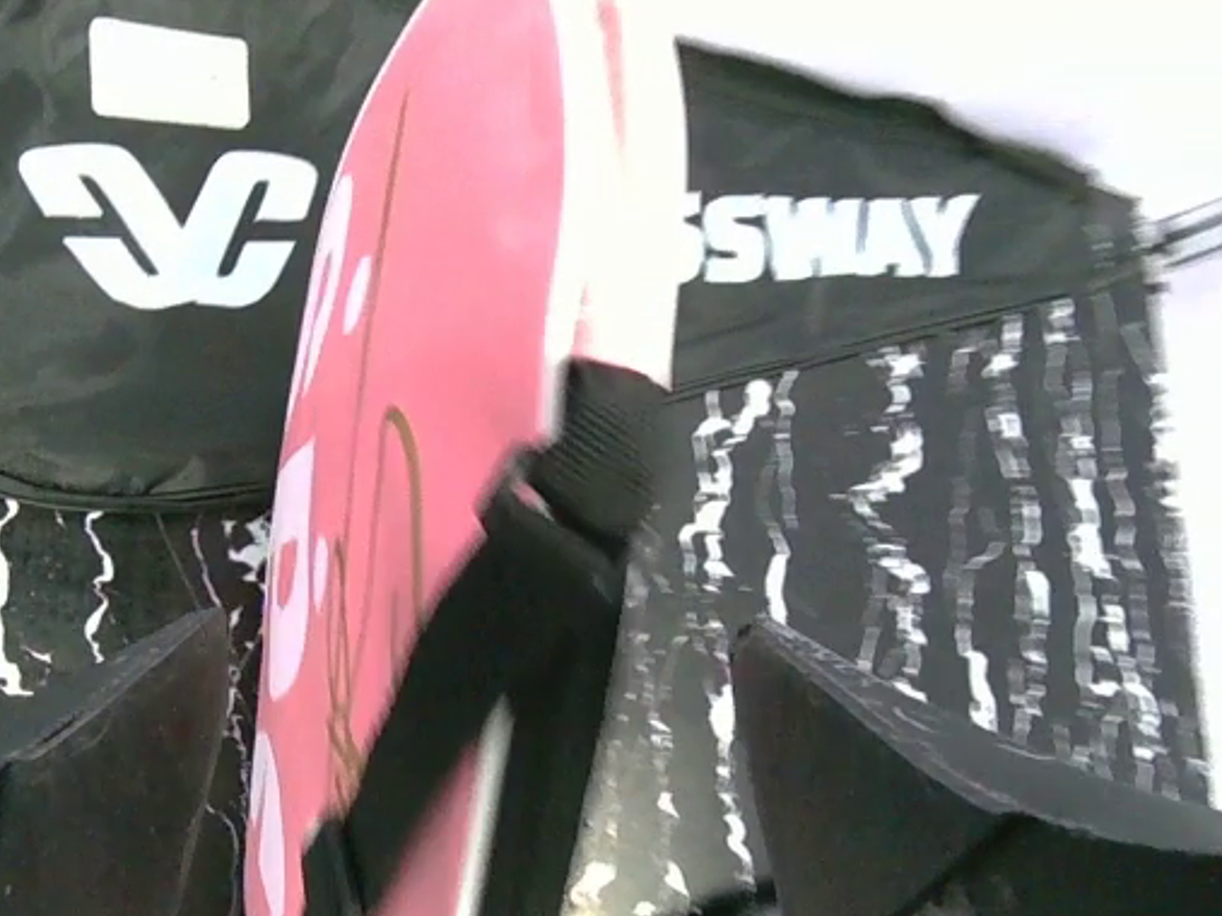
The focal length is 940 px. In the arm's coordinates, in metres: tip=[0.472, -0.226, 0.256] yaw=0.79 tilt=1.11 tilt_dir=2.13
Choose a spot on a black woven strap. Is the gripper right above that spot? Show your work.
Black woven strap: at (538, 591)
Spot straight below the gripper: (224, 674)
Gap right in the picture ≈ -0.012 m, ignoring height (the point only appears right of the landing spot because of the viewpoint)
Gap up in the picture ≈ 0.002 m
Picture right, in the arm's axes = (cos(yaw), sin(yaw)) = (cos(0.79), sin(0.79)) = (0.704, 0.710)
Picture up, in the arm's axes = (-sin(yaw), cos(yaw)) = (-0.710, 0.704)
Move = gap right × picture right + gap up × picture up = -0.012 × (0.704, 0.710) + 0.002 × (-0.710, 0.704) = (-0.010, -0.007) m
Target = tip + move = (0.472, -0.226) + (-0.010, -0.007) = (0.462, -0.233) m
Distance to move = √((-0.010)² + (-0.007)²) = 0.012 m
Lined up (within 0.02 m)? 0.012 < 0.02, so yes
